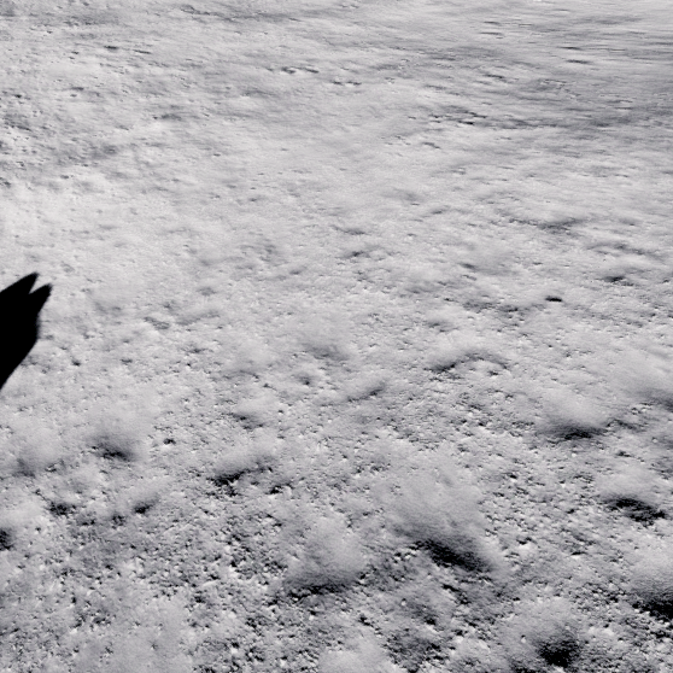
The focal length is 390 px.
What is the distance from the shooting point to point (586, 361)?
658 centimetres

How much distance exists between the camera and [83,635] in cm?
538

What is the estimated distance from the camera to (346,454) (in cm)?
639

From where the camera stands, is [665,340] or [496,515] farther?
[665,340]

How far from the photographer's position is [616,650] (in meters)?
4.13

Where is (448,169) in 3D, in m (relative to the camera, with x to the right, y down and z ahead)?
(3.54, -5.29, 11.79)

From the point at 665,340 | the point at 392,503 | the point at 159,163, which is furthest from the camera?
the point at 159,163

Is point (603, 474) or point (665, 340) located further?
point (665, 340)

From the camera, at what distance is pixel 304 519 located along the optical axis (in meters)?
5.81

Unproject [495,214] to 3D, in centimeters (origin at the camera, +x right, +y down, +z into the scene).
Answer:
(422, -325, 989)

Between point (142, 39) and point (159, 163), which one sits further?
point (142, 39)

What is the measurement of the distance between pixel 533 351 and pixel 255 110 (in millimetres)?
15412

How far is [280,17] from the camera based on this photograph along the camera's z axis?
26.6m

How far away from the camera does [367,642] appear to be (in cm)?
467

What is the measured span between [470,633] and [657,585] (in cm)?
222

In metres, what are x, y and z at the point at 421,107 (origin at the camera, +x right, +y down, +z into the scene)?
(3.49, -9.32, 15.14)

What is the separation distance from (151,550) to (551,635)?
5371 millimetres

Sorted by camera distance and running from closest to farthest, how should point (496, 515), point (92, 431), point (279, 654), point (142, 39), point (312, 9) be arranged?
point (279, 654), point (496, 515), point (92, 431), point (142, 39), point (312, 9)

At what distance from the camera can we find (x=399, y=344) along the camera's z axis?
7.77m

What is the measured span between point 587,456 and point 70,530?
8.04 meters

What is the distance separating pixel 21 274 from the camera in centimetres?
1125

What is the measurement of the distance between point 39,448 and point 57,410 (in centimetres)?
80

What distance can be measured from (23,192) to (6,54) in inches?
562
